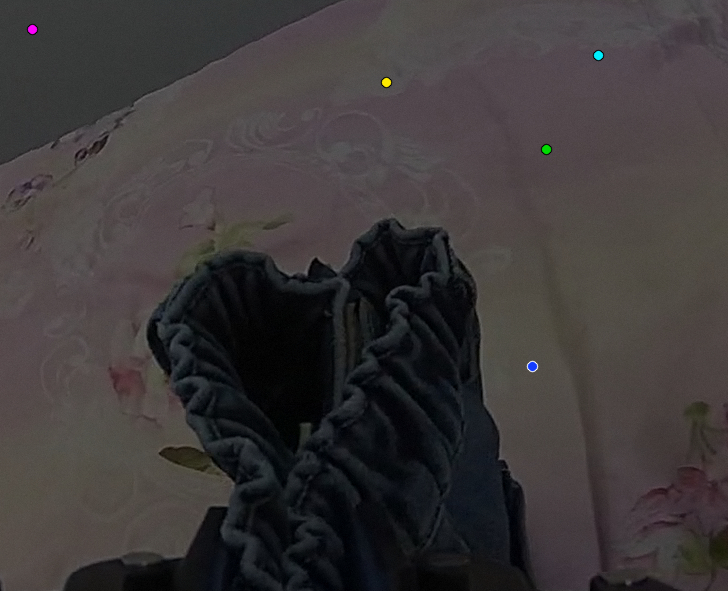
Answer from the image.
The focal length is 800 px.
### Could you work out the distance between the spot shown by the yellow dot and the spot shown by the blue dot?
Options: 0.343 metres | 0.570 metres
0.343 metres

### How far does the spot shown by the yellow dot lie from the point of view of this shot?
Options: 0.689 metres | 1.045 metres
0.689 metres

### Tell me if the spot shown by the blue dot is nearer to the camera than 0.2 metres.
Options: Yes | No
No

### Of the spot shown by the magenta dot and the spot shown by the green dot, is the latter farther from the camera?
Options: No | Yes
No

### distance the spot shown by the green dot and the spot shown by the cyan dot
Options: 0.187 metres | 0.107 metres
0.107 metres

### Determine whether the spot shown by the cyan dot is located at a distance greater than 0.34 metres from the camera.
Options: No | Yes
Yes

